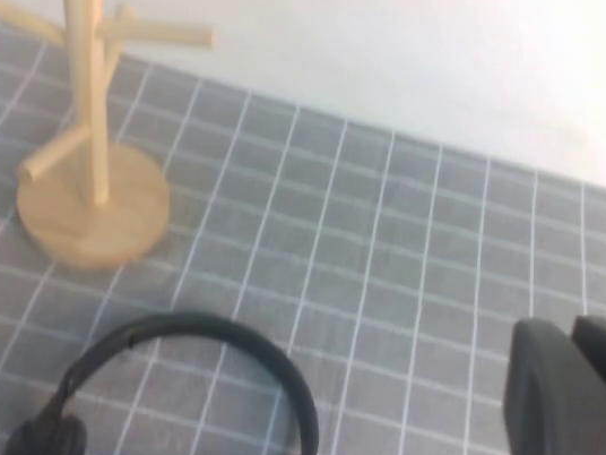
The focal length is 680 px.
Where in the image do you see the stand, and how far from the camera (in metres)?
[91, 177], 0.519 metres

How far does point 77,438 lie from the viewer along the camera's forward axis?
0.413 meters

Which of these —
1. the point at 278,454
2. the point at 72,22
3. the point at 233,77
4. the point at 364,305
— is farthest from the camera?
the point at 233,77

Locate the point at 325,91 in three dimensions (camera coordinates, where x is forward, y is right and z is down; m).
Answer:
(0.668, 0.021, -0.133)

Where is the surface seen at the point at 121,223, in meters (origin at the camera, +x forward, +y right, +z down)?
(0.543, -0.144, -0.003)

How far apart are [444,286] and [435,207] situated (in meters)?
0.085

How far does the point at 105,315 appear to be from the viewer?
20.27 inches

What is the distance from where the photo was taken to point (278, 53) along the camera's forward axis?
0.645 m

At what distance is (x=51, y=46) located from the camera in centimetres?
66.2

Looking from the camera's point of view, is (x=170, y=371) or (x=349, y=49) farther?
(x=349, y=49)

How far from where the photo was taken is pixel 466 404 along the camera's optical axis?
1.732 feet

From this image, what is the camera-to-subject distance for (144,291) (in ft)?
1.745

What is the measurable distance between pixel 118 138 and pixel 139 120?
2.9 centimetres

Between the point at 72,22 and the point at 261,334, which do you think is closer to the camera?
the point at 72,22

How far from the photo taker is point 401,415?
20.18 inches

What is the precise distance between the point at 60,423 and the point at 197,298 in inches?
6.04

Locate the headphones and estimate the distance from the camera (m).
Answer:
[241, 335], 0.513 m

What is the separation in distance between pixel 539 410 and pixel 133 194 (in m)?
0.500

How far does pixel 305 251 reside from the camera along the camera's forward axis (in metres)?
0.581
